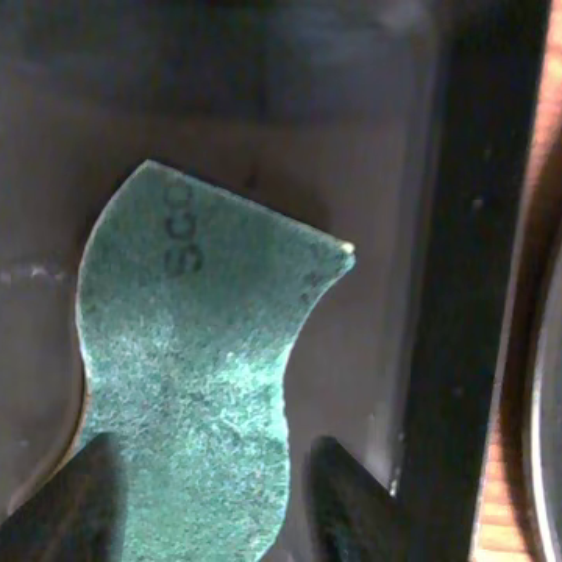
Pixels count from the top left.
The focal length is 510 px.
the green sponge at (208, 273) less than 3 centimeters from the end effector fingertips
Answer in JSON.
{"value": false}

